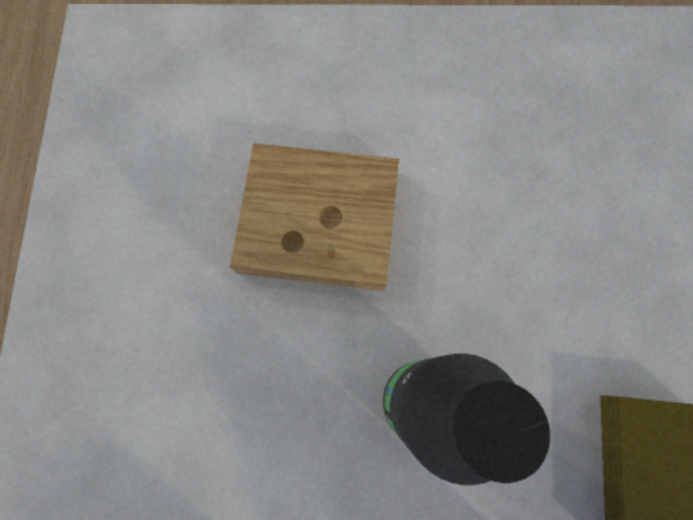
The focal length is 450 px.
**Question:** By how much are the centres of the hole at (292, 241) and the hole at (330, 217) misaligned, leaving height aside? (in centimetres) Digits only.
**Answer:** 3.0

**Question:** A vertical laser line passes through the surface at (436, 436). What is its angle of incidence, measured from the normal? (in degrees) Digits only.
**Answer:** 67

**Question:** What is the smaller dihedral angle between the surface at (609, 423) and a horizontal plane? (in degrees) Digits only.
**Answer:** 90

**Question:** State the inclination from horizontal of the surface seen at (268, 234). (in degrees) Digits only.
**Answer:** 0

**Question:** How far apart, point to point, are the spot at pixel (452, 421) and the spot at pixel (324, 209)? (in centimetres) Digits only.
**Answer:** 18.7

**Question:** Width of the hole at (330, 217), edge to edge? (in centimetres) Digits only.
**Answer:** 1.6

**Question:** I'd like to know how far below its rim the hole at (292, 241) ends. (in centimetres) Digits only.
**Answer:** 0.9

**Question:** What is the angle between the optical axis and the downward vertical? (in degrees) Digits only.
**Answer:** 14

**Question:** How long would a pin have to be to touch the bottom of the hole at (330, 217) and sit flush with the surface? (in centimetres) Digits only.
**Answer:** 0.6

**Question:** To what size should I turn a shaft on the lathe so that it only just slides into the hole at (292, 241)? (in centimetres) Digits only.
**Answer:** 1.5

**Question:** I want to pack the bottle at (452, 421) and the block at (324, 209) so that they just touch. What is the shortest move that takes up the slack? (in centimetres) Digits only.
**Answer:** 5.0

